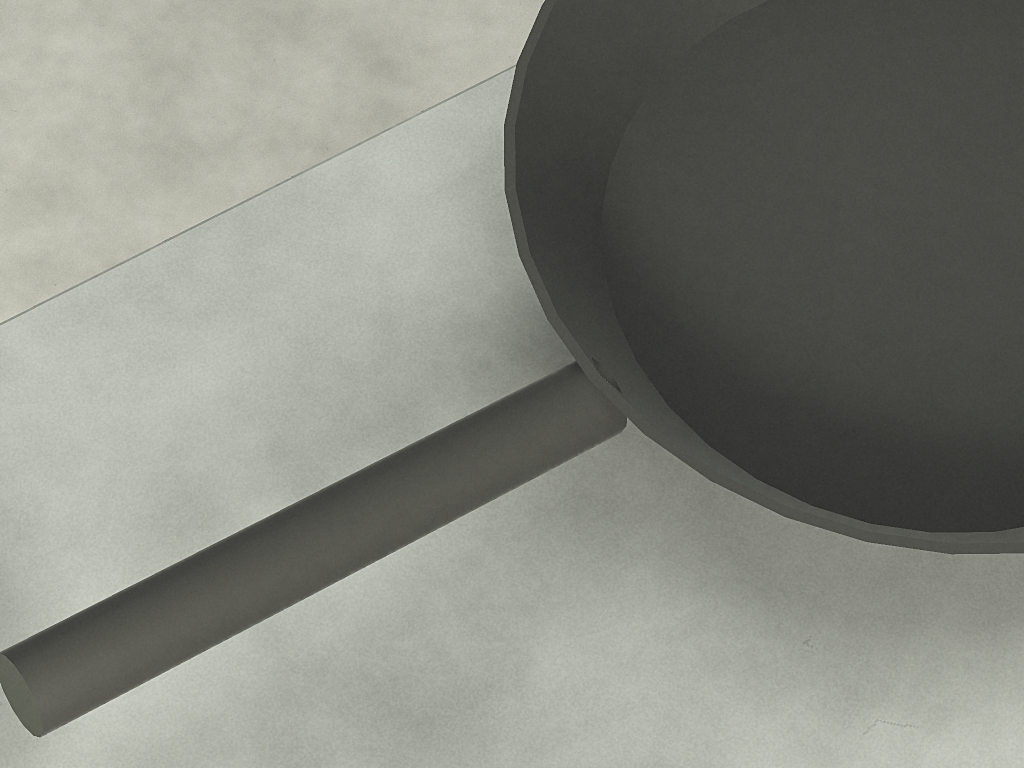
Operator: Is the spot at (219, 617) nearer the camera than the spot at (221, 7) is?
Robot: Yep.
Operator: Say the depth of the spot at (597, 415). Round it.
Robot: 74 centimetres.
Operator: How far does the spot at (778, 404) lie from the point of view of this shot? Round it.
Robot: 78 centimetres.
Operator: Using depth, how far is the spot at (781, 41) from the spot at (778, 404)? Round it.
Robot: 12 centimetres.
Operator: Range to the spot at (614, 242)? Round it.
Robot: 81 centimetres.
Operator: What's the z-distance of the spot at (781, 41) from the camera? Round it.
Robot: 84 centimetres.
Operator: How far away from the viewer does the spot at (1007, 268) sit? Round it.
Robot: 80 centimetres.
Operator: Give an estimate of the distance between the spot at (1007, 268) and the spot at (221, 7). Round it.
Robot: 110 centimetres.
